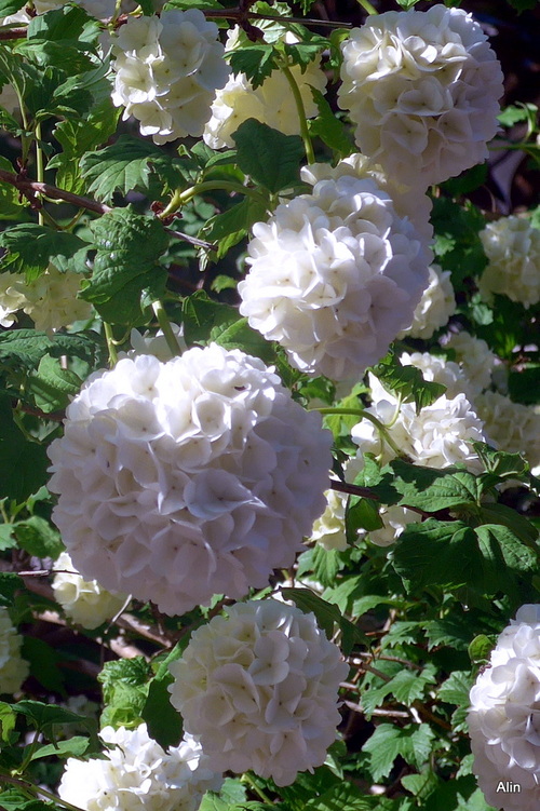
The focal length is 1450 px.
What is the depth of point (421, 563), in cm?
52.6
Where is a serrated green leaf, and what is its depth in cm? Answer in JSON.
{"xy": [269, 154], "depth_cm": 51.4}
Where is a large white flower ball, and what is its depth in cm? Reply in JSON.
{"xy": [187, 476], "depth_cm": 41.8}
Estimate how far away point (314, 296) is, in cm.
46.0
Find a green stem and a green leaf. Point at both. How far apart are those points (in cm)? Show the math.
Green stem: pixel (210, 187), depth ≈ 50.4 cm
Green leaf: pixel (119, 167), depth ≈ 52.2 cm
Offset in the image plane ≈ 3.5 cm
Depth offset = 52.2 - 50.4 = 1.8 cm
Total distance = sqrt(offset in the image plane^2 + depth offset^2) = sqrt(3.5^2 + 1.8^2) = 3.9 cm
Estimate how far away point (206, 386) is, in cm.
43.0
